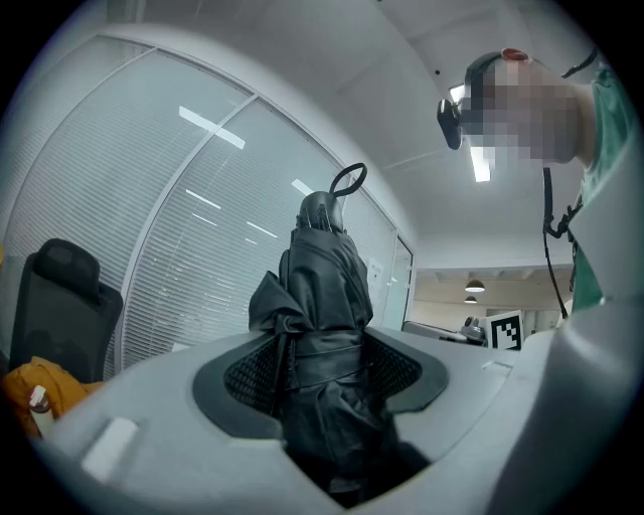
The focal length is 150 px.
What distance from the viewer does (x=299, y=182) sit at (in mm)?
1038

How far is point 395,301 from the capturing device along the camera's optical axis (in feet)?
6.85

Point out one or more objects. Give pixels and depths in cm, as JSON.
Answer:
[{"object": "umbrella", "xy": [324, 301], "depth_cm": 8.5}]

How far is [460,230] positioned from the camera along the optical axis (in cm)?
226.2

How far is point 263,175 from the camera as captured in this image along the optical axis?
2.820 feet

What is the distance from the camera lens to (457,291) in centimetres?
471.1

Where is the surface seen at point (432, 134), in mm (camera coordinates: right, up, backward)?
(1450, 1584, -1401)

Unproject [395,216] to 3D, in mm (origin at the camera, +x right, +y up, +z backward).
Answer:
(1132, 583, -2130)

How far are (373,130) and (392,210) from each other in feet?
3.99

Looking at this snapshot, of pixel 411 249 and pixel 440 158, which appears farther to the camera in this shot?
pixel 411 249

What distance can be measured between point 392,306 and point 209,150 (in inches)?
99.75

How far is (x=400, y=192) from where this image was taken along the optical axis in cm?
237.0

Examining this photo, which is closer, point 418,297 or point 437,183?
point 437,183

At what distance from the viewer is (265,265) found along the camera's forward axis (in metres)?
0.85

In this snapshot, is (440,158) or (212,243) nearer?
(212,243)

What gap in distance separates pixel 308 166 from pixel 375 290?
142.5cm

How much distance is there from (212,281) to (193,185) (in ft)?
1.66

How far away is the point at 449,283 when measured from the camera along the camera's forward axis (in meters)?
5.03
